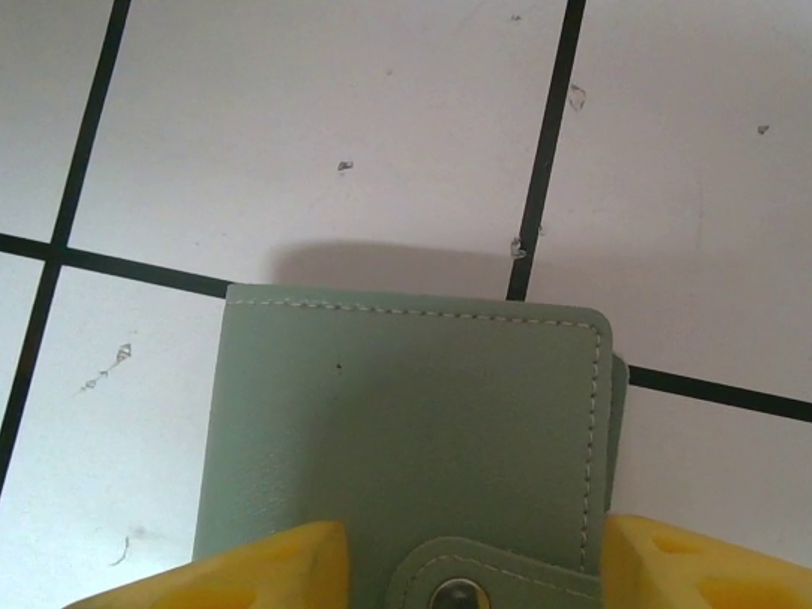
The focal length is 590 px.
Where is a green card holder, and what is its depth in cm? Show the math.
Position in the image: (449, 425)
Endpoints: (203, 482), (609, 496)
Span in the image = √((609 - 203)² + (496 - 482)²) = 406 px
Real span ≈ 7.1 cm
Depth = focal length × real span / span in the image = 590 × 7.1 / 406 = 10.3 cm
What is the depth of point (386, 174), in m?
0.126
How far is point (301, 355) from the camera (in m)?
0.103
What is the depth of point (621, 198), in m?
0.124
